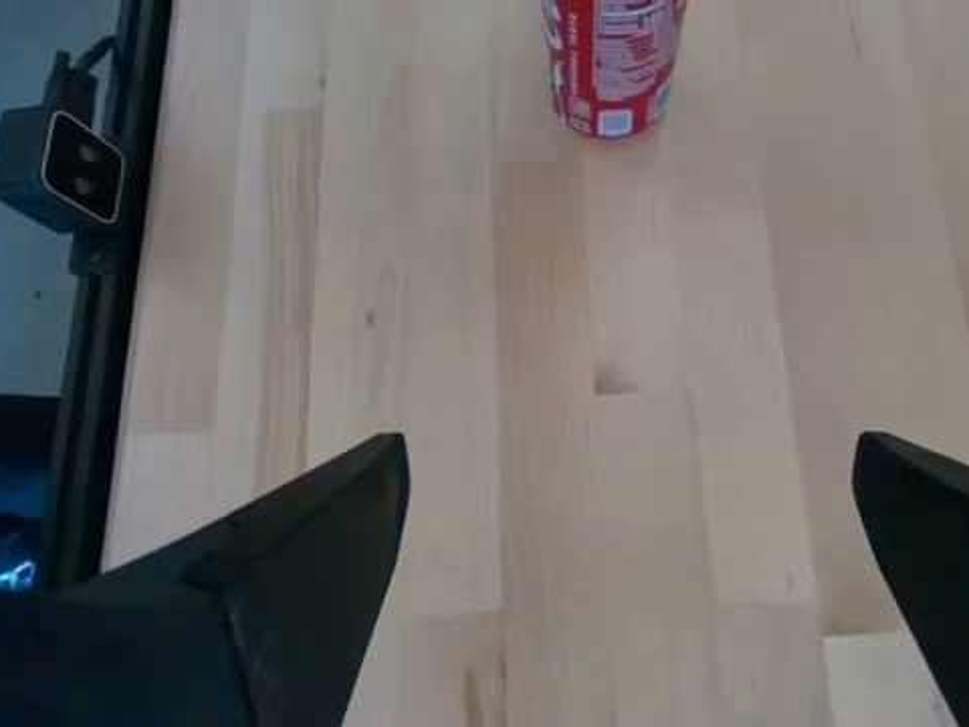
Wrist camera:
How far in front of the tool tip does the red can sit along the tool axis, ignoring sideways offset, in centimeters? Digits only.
21.4
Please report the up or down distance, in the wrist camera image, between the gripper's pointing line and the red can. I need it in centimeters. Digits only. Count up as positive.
+8.8
